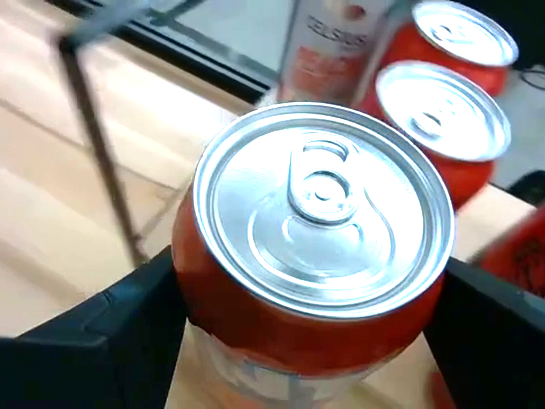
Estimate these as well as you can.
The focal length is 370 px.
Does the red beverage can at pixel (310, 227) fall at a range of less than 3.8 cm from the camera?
No

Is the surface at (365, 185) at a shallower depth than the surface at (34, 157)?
Yes

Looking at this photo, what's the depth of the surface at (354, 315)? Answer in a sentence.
That's 6.4 cm.

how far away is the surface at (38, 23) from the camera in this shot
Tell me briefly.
Maybe 38.1 cm.

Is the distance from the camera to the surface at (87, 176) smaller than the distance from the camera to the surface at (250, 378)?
No

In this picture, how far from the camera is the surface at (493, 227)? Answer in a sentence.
It's about 27.7 cm away.

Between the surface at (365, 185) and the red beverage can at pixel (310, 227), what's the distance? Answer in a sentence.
I get 1.7 cm.

